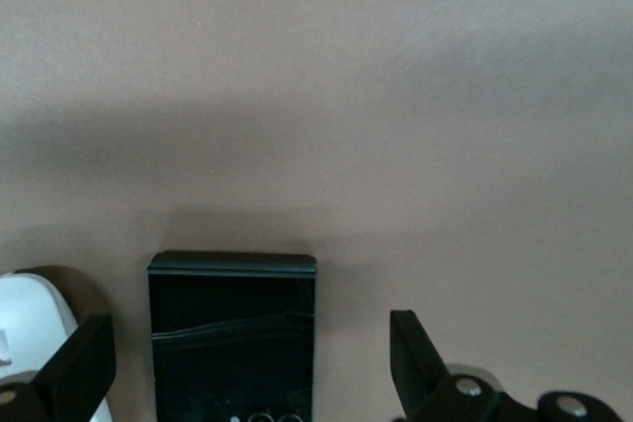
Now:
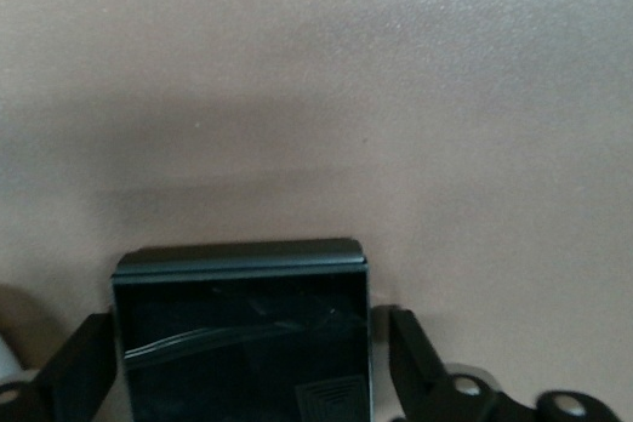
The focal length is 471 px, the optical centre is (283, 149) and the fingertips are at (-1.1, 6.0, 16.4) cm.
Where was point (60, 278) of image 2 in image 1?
[109, 266]
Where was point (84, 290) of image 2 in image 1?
[125, 276]
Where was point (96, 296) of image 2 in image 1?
[134, 281]
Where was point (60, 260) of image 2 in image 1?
[110, 253]
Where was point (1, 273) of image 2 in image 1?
[70, 259]
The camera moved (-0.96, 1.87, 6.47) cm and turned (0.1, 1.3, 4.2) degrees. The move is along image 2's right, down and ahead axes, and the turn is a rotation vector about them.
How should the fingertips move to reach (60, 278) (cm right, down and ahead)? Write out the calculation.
Match in image 1: (109, 266)
Lens distortion: small
With the camera's turn undone = (109, 266) rotated by (-0.1, -1.3, -4.2) degrees = (106, 281)
Shift in x = 106 - 60 = 46 px
Pixels from centre = 106 - 283 = -177 px
Depth = (focal length · move right - pixels from centre · move ahead) / shift = (471 · (-0.96) - (-177) · 6.47) / 46 = (-452.16 - (-1145.19)) / 46 = 693.03 / 46 = 15.1 cm
Right of the camera = (x - centre x) · depth / focal length = (60 - 283) · 15.1 / 471 = -7.1 cm
Down from the camera = (y - centre y) · depth / focal length = (278 - 149) · 15.1 / 471 = 4.1 cm
From the fingertips = (right, down, depth) - fingertips = (-7.1, 4.1, 15.1) - (-1.1, 6.0, 16.4) = (-6.0, -1.9, -1.3) cm
Between the fingers? no
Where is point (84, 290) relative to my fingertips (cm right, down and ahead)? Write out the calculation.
Match in image 1: (125, 276)
Lens distortion: small
With the camera's turn undone = (125, 276) rotated by (-0.1, -1.3, -4.2) degrees = (123, 290)
Shift in x = 123 - 84 = 39 px
Pixels from centre = 123 - 283 = -160 px
Depth = (focal length · move right - pixels from centre · move ahead) / shift = (471 · (-0.96) - (-160) · 6.47) / 39 = (-452.16 - (-1035.2)) / 39 = 583.04 / 39 = 14.9 cm
Right of the camera = (x - centre x) · depth / focal length = (84 - 283) · 14.9 / 471 = -6.3 cm
Down from the camera = (y - centre y) · depth / focal length = (290 - 149) · 14.9 / 471 = 4.5 cm
From the fingertips = (right, down, depth) - fingertips = (-6.3, 4.5, 14.9) - (-1.1, 6.0, 16.4) = (-5.2, -1.5, -1.5) cm
Between the fingers? no
